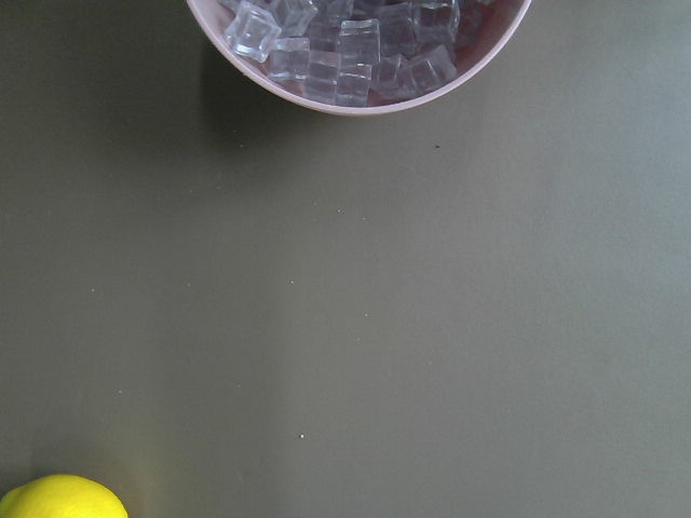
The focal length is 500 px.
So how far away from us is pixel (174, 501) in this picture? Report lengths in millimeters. It's about 374 mm away.
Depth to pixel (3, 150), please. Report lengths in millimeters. Close to 359 mm.
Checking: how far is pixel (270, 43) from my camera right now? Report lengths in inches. 11.6 in.
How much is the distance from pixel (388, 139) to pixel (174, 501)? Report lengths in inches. They're about 12.3 in apart.
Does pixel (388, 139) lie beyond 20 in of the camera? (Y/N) N
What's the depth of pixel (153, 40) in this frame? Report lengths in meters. 0.356 m or so.
